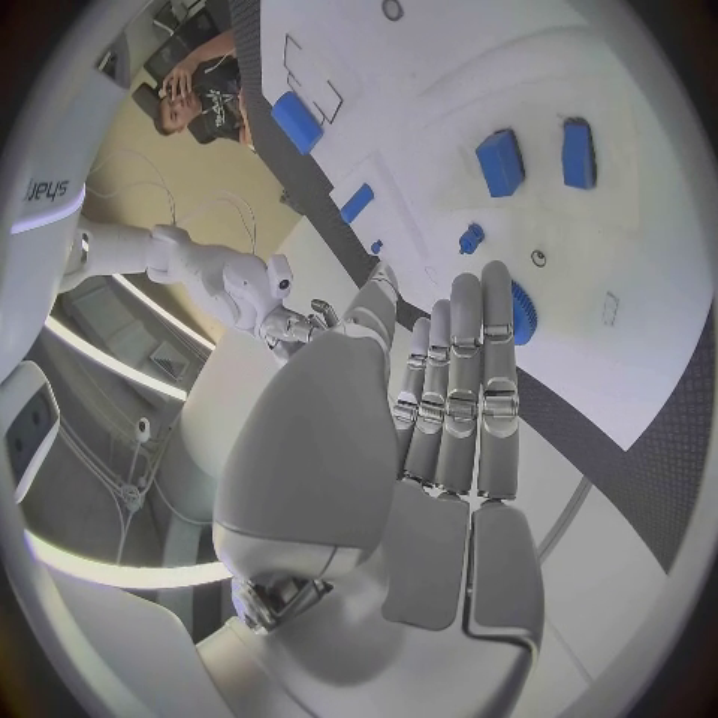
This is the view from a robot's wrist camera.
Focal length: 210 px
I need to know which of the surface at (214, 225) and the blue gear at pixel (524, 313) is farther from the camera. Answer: the surface at (214, 225)
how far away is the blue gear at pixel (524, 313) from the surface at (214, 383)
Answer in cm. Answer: 150.6 cm
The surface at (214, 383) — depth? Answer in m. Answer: 1.142 m
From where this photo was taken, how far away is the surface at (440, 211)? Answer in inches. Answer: 5.6 in
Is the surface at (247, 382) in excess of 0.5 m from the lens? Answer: yes
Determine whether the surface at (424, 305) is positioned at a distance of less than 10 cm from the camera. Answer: no
